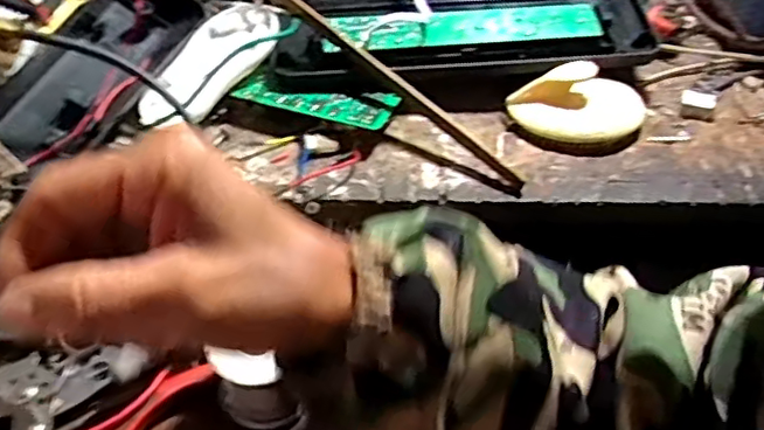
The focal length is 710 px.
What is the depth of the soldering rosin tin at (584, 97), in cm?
48.8
